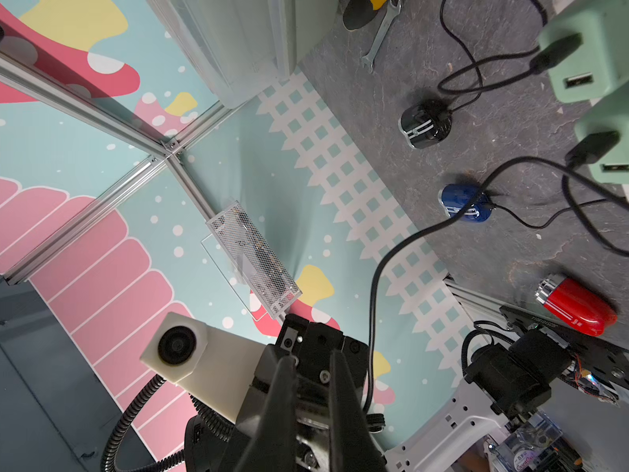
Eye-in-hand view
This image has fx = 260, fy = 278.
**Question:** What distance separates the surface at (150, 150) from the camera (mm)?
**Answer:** approx. 636 mm

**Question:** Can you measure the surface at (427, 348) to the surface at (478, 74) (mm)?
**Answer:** approx. 697 mm

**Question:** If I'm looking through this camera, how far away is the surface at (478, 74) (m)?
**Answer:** approx. 0.262 m

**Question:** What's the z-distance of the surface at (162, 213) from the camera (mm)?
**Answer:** approx. 746 mm

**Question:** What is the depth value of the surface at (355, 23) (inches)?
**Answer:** approx. 12.8 in

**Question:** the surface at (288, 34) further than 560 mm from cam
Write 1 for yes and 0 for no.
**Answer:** 0

